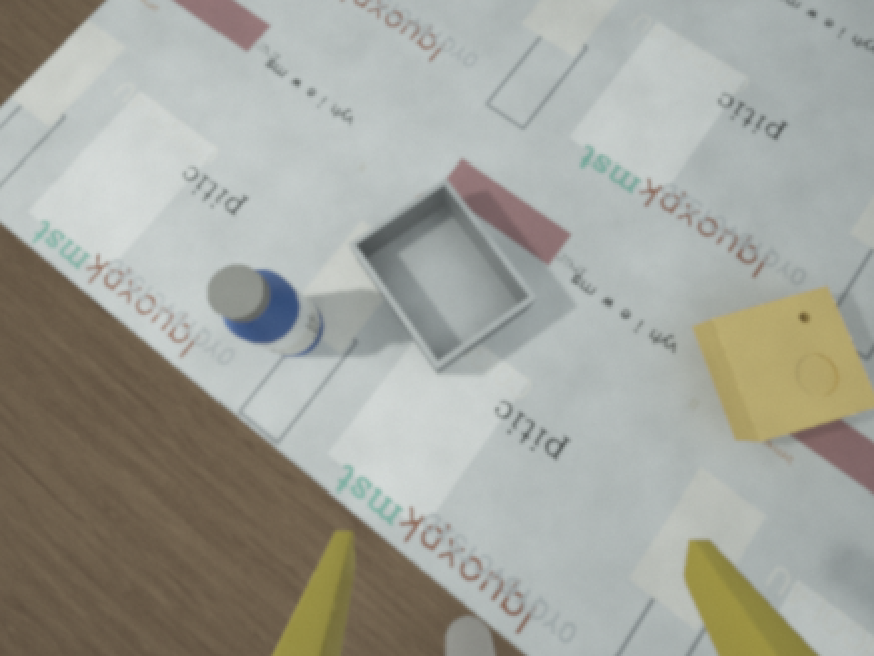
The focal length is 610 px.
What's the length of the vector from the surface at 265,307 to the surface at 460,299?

15.9 cm

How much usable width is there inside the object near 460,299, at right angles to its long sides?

7.5 cm

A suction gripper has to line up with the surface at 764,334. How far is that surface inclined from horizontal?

0°

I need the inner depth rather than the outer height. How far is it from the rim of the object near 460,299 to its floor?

4.2 cm

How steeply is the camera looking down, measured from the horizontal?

81°

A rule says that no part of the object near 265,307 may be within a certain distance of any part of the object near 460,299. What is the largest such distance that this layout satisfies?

4.4 cm

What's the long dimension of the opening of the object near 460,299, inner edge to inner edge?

9.8 cm

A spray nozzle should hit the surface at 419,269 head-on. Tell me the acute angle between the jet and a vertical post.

0°

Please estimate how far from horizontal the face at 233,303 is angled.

0°

